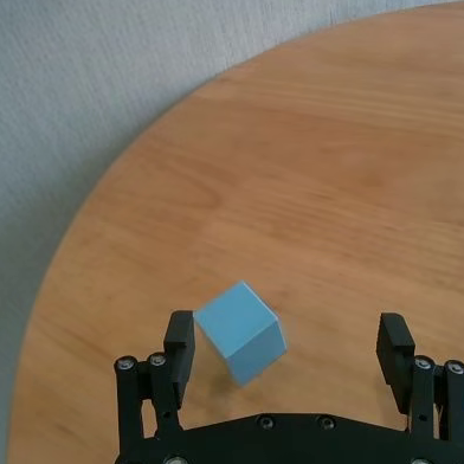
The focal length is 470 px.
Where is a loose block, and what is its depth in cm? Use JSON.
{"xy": [240, 330], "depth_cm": 21.0}
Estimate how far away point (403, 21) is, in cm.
44.4
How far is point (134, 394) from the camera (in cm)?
12.9
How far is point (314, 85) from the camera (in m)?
0.395
